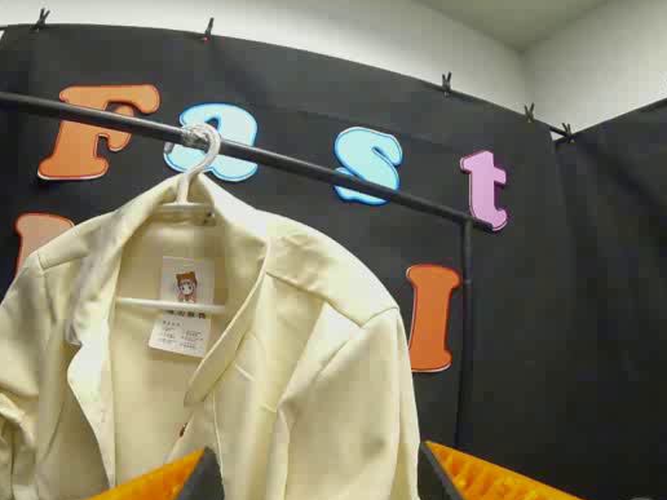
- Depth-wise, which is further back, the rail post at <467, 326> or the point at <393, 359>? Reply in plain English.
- Comparing the rail post at <467, 326> with the point at <393, 359>, the object at greater depth is the rail post at <467, 326>.
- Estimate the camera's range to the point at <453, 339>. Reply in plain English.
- As far as I can tell, the point at <453, 339> is 107.3cm from the camera.
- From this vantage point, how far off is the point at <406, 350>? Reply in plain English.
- The camera is separated from the point at <406, 350> by 29.9cm.
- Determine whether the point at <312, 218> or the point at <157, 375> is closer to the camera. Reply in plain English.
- Checking the point at <312, 218> against the point at <157, 375>, the one with less depth is the point at <157, 375>.
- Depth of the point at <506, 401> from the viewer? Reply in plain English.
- The camera sees the point at <506, 401> at a depth of 105.8cm.
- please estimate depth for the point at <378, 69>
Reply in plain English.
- The camera sees the point at <378, 69> at a depth of 121.2cm.
